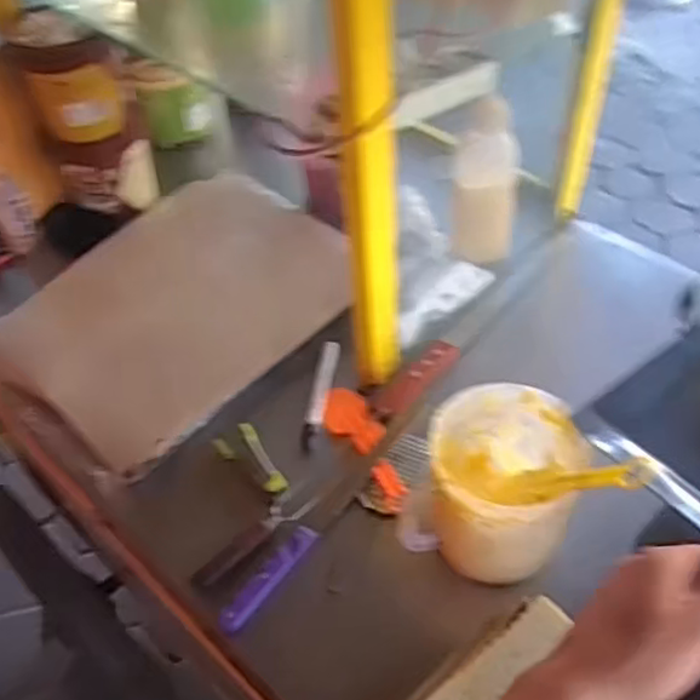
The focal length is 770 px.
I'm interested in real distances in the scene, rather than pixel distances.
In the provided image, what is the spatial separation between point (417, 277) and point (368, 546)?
1.095 feet

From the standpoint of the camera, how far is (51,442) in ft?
2.73

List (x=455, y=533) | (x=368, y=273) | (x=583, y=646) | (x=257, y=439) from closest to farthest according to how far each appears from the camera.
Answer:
(x=583, y=646) → (x=455, y=533) → (x=368, y=273) → (x=257, y=439)

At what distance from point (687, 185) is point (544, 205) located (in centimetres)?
173.0

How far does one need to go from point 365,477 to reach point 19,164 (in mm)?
609

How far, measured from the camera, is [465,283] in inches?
35.94

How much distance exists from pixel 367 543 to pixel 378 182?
0.33 metres

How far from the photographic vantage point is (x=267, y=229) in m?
0.99

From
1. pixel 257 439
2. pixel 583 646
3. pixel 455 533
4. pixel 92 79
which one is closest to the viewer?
pixel 583 646

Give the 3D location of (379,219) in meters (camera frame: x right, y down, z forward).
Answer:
(0.026, -0.114, 0.685)

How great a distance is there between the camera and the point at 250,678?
0.68 metres

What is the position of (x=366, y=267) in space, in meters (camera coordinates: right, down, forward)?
(0.015, -0.076, 0.712)

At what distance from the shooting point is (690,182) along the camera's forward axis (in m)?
2.49

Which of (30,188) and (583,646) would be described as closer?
(583,646)

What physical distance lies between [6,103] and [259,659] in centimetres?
71.9

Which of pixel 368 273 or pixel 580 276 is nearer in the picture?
pixel 368 273

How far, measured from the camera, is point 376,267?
714mm

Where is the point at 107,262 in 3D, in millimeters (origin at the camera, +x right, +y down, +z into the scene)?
(-312, -112, 980)

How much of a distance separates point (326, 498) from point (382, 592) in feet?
0.35

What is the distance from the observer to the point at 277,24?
41.29 inches

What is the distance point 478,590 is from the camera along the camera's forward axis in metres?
0.70

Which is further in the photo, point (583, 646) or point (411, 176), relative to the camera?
point (411, 176)

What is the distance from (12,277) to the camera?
3.293 feet
